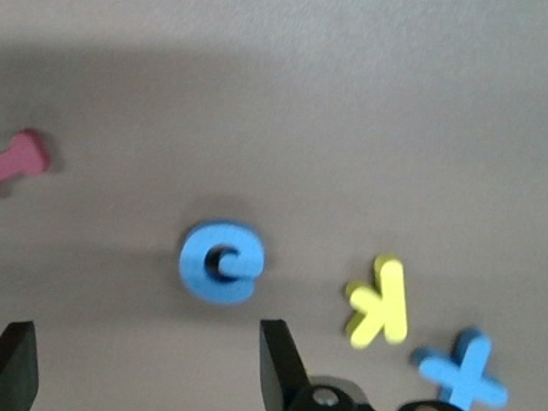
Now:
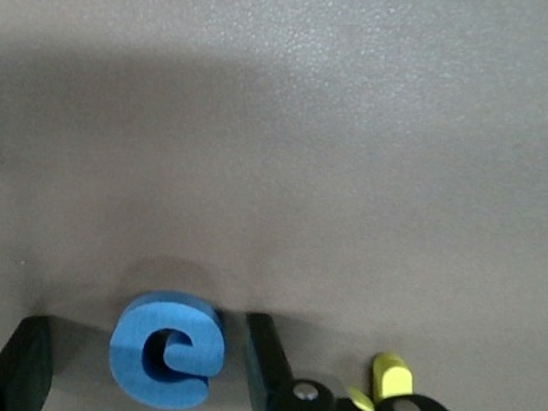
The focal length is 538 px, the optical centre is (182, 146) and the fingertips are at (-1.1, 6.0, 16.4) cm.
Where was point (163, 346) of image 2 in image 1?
[218, 257]
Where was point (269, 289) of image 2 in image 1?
[293, 212]
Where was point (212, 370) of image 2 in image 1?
[255, 272]
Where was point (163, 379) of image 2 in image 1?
[220, 282]
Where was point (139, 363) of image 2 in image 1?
[202, 270]
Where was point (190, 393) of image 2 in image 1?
[240, 290]
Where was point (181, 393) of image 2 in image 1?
[234, 291]
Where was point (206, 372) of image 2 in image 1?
[251, 274]
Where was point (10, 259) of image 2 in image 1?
[103, 204]
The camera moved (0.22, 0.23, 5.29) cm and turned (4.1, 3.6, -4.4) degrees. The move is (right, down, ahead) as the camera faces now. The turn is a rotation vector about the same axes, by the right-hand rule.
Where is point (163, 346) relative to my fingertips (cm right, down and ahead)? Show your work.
In image 1: (218, 257)
Lens distortion: small
Corrected for the turn = (218, 257) rotated by (-4.1, -3.6, 4.4) degrees = (174, 299)
Parallax in y = 299 − 346 = -47 px
Pixels from centre = 299 − 146 = 153 px
Depth = (focal length × move down − pixels from centre × move ahead) ÷ parallax = (538 × 0.23 − 153 × 5.29) ÷ (-47) = (123.74 − 809.37) ÷ (-47) = -685.63 ÷ (-47) = 14.6 cm
Right of the camera = (x − centre x) × depth ÷ focal length = (163 − 182) × 14.6 ÷ 538 = -0.5 cm
Down from the camera = (y − centre y) × depth ÷ focal length = (346 − 146) × 14.6 ÷ 538 = 5.4 cm
Offset = (right, down, depth) − fingertips = (-0.5, 5.4, 14.6) − (-1.1, 6.0, 16.4) = (0.6, -0.6, -1.8) cm
Between the fingers? yes
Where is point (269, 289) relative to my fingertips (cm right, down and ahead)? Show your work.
In image 1: (293, 212)
Lens distortion: small
Corrected for the turn = (293, 212) rotated by (-4.1, -3.6, 4.4) degrees = (252, 258)
Parallax in y = 258 − 289 = -31 px
Pixels from centre = 258 − 146 = 112 px
Depth = (focal length × move down − pixels from centre × move ahead) ÷ parallax = (538 × 0.23 − 112 × 5.29) ÷ (-31) = (123.74 − 592.48) ÷ (-31) = -468.74 ÷ (-31) = 15.1 cm
Right of the camera = (x − centre x) × depth ÷ focal length = (269 − 182) × 15.1 ÷ 538 = 2.4 cm
Down from the camera = (y − centre y) × depth ÷ focal length = (289 − 146) × 15.1 ÷ 538 = 4.0 cm
Offset = (right, down, depth) − fingertips = (2.4, 4.0, 15.1) − (-1.1, 6.0, 16.4) = (3.5, -2.0, -1.3) cm
Between the fingers? no
